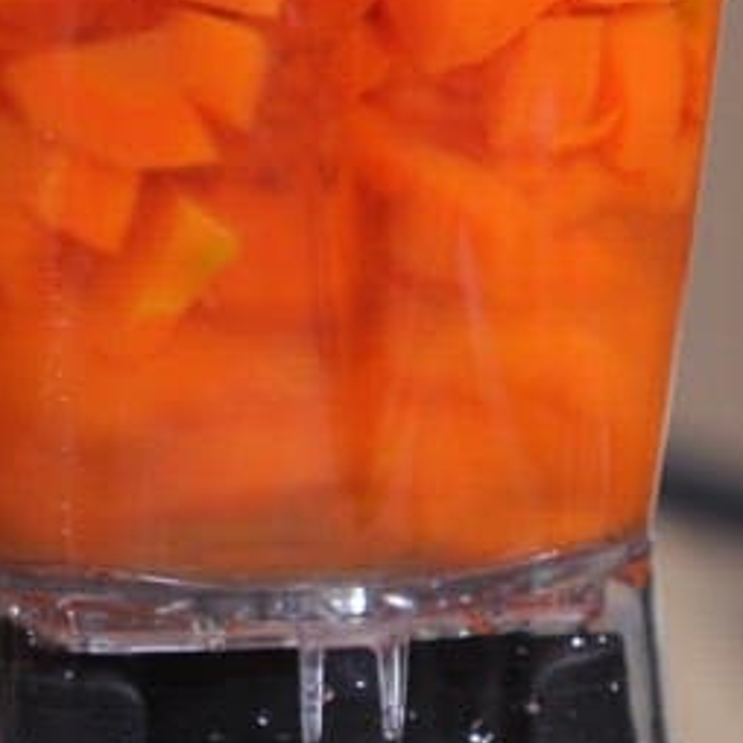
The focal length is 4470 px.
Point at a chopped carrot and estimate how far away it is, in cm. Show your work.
Pixel: (109, 106)
Edges: (4, 65), (215, 150)
Span in the image = √((215 − 4)² + (150 − 65)²) = 227 px
Actual span ≈ 2.7 cm
Distance from the camera = focal length × actual span ÷ span in the image = 4470 × 2.7 ÷ 227 = 53.2 cm
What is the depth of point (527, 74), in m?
0.538
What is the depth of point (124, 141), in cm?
53.7
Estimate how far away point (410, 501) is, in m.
0.547
